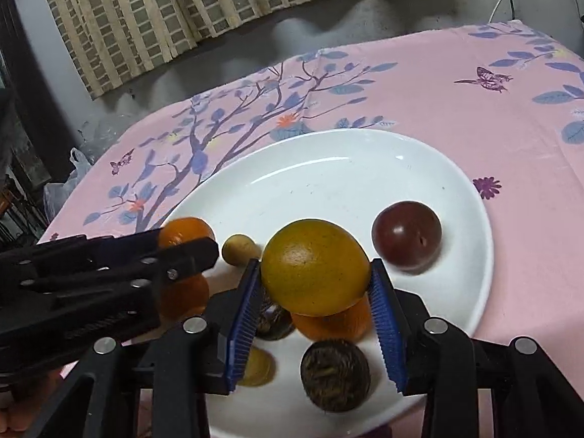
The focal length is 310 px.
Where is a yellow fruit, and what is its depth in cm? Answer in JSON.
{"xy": [315, 269], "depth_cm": 9.8}
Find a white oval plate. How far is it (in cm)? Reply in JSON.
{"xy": [338, 176], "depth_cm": 26.8}
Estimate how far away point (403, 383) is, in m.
0.064
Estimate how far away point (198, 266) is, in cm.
15.6
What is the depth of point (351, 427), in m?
0.101
